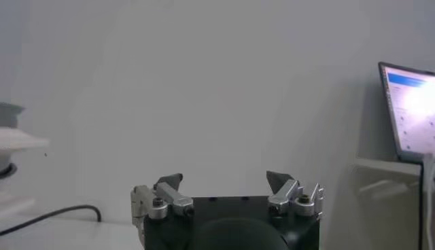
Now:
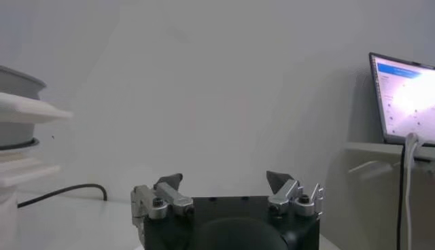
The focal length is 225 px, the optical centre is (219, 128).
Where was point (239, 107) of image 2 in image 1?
[241, 122]
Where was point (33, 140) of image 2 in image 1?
[10, 167]
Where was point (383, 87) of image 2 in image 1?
[395, 99]
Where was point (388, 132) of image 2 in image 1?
[402, 148]
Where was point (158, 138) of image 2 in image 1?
[156, 155]
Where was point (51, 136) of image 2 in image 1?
[44, 154]
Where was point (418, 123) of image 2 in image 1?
[434, 137]
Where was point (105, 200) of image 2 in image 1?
[98, 221]
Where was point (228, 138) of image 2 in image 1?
[230, 155]
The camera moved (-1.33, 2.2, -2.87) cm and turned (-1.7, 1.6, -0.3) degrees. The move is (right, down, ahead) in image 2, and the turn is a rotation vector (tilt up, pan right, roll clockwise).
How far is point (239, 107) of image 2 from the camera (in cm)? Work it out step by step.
In image 1: (241, 122)
Lens distortion: small
With the camera's turn undone = (241, 122) rotated by (1.7, -1.6, 0.3) degrees = (235, 115)
Disparity in y = 115 − 107 = 8 px, too small to triangulate
Depth ≈ 58.3 cm
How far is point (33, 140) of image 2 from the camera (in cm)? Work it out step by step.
In image 1: (10, 167)
Lens distortion: small
With the camera's turn undone = (10, 167) rotated by (1.7, -1.6, 0.3) degrees = (-1, 160)
Disparity in x = -1 − 33 = -34 px
Pixels from centre = -1 − 219 = -220 px
Depth = (focal length × move right − pixels from centre × move ahead) / disparity = (225 × (-1.33) − (-220) × (-2.87)) / (-34) = (-299.25 − 631.4) / (-34) = -930.65 / (-34) = 27.4 cm
